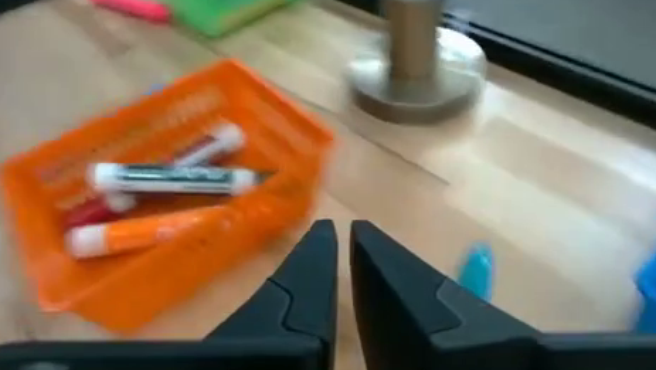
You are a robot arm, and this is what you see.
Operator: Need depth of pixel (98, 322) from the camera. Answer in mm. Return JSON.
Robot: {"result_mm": 205}
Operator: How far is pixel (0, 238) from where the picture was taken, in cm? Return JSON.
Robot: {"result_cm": 28.1}
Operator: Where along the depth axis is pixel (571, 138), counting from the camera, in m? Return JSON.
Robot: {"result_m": 0.310}
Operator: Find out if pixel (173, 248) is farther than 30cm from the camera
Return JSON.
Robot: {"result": false}
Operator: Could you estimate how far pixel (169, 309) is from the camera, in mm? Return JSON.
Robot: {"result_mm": 241}
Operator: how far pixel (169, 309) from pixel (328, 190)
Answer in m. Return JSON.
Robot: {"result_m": 0.116}
